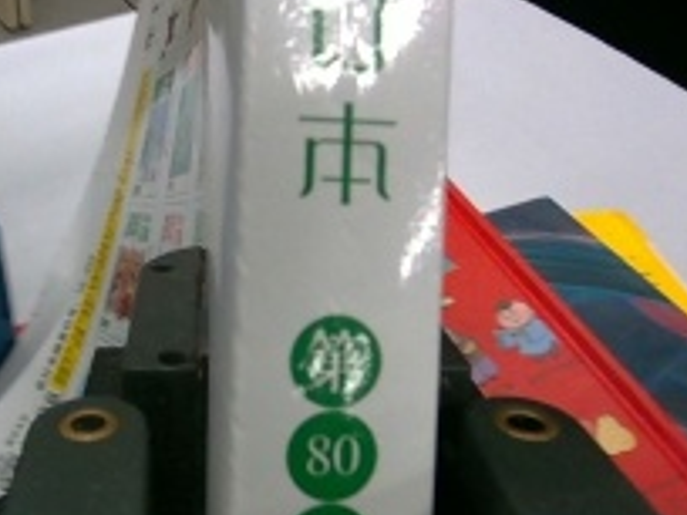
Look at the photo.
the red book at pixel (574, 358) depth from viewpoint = 24.3 centimeters
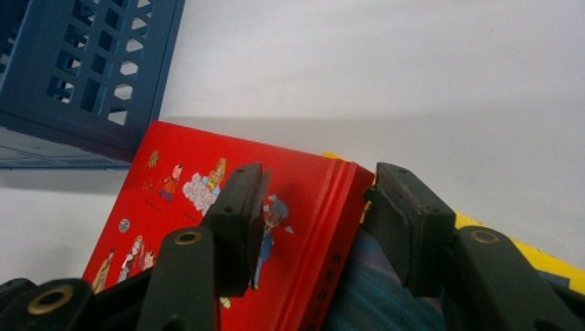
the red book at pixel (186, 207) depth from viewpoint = 14.8 centimeters
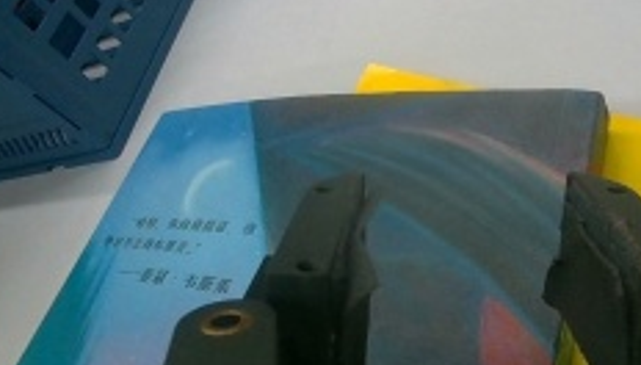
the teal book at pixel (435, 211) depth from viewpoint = 14.8 centimeters
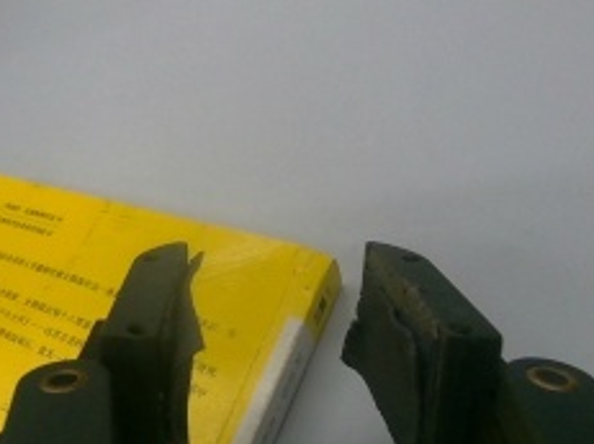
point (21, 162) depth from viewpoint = 23.2 centimeters
